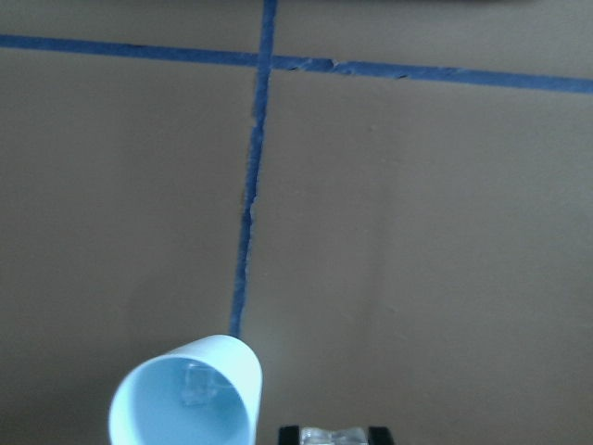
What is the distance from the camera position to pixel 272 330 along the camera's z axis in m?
0.30

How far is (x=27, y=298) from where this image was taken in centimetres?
31.9

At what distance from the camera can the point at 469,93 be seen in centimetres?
29.1

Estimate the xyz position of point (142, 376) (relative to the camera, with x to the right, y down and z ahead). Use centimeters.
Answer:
(-8.7, 8.7, 23.9)

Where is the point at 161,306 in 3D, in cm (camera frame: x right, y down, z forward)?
(-9.8, 6.2, 31.0)

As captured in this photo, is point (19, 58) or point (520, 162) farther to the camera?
point (19, 58)

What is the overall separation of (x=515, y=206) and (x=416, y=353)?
120mm

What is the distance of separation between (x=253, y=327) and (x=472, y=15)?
26.3cm

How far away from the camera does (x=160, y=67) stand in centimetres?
31.0

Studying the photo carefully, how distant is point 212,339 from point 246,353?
0.03 meters

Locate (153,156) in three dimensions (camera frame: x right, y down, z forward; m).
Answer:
(-0.105, -0.047, 0.310)

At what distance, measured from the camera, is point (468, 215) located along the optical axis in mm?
291

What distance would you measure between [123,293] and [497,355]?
265 millimetres

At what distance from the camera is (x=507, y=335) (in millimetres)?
289

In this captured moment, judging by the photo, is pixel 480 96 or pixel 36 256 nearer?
pixel 480 96

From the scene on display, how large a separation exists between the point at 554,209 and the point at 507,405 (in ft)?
0.44

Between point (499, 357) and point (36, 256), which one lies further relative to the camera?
point (36, 256)

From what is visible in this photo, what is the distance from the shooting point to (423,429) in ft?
0.96

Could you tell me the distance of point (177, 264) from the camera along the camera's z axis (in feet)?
1.01

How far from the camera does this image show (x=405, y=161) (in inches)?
11.59

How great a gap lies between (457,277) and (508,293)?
35mm
